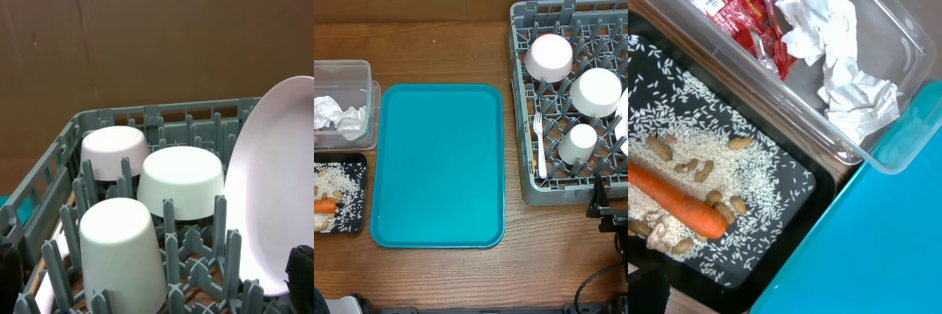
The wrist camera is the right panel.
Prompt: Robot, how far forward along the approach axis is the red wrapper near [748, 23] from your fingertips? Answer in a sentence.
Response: In the pointing direction, the distance still to close between the jaws and the red wrapper near [748, 23] is 26.8 cm.

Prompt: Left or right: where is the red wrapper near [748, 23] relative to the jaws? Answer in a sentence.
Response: Aligning the TCP with the red wrapper near [748, 23] requires a shift to the left.

